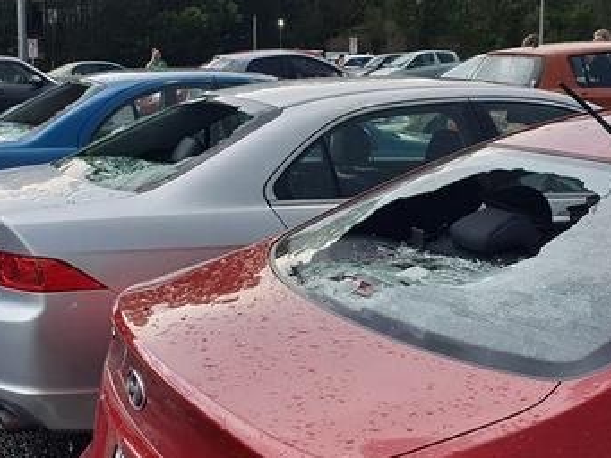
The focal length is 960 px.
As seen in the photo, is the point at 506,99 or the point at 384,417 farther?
the point at 506,99

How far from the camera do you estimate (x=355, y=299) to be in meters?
2.12

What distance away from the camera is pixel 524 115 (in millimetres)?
4693

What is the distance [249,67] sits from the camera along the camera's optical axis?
15.7 m

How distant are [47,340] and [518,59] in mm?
8650

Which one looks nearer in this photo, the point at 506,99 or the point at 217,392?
the point at 217,392

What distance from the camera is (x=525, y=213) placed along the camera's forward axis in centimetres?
244

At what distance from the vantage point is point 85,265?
11.2ft

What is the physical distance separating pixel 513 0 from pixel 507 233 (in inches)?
2866

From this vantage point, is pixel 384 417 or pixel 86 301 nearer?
pixel 384 417

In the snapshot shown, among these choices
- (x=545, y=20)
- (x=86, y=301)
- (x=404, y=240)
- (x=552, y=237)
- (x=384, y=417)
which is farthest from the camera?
(x=545, y=20)

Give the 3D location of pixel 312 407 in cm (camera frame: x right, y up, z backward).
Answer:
(1, -30, -163)

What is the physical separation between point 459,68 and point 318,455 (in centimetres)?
1202

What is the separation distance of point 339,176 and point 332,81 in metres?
0.90

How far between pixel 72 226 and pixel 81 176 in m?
0.91

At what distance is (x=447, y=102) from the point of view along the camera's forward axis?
4.48m

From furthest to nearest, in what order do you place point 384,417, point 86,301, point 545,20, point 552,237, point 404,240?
point 545,20 > point 86,301 > point 404,240 > point 552,237 > point 384,417

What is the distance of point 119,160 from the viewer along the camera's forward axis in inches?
181

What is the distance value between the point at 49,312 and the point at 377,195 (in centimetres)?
128

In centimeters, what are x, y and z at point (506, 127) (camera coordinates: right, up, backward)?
(97, 49, -461)

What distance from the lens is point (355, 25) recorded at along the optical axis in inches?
2727

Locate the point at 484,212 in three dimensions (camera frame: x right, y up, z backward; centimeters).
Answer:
(47, 5, -253)

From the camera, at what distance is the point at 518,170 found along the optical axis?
254 cm
